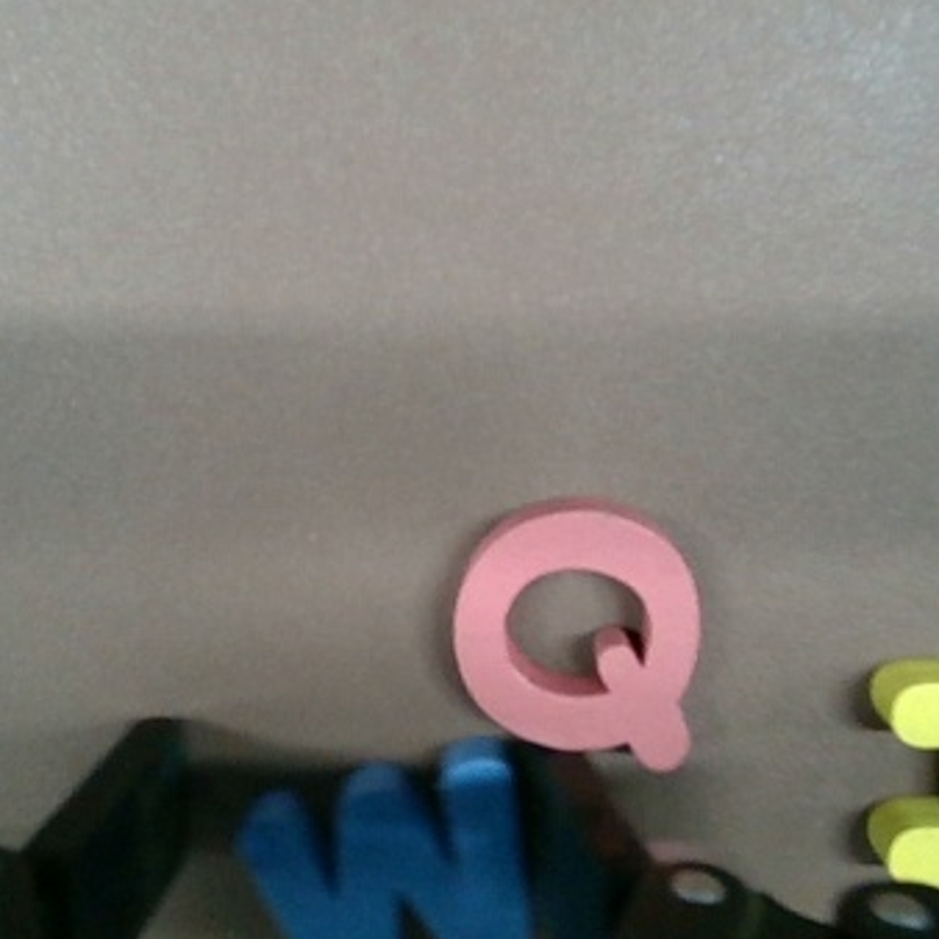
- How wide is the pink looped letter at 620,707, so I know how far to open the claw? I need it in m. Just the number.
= 0.032
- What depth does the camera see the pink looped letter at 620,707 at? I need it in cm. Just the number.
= 14.3
